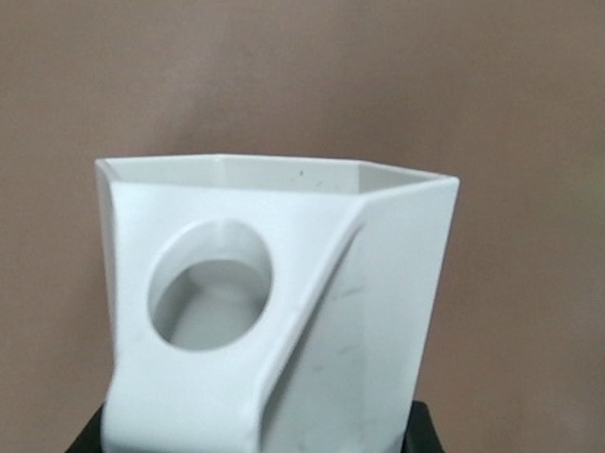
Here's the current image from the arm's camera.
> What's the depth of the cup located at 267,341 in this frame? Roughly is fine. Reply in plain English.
Maybe 92 millimetres.
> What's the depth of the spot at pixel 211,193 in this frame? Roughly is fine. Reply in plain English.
Maybe 105 millimetres.
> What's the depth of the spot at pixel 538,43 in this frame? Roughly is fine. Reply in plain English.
Maybe 726 millimetres.
